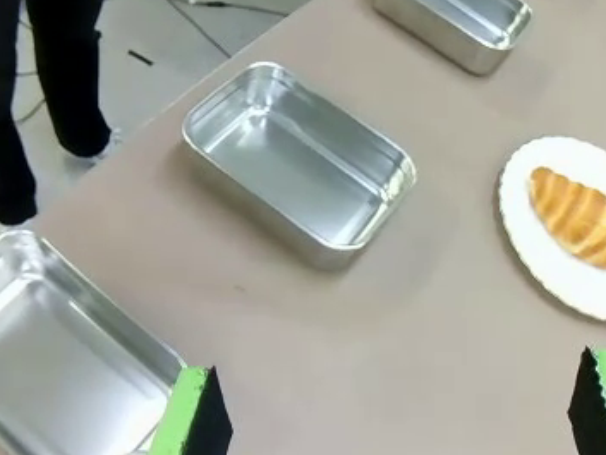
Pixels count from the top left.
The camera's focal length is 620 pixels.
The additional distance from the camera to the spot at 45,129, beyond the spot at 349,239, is 1.05 m.
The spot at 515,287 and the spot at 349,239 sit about 0.17 m from each other.
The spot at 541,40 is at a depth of 0.77 m.
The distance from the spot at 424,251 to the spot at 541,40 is 0.40 m.
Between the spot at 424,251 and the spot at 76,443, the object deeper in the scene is the spot at 424,251.
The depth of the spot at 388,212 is 0.52 m.
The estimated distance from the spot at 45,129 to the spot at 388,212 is 1.34 m.
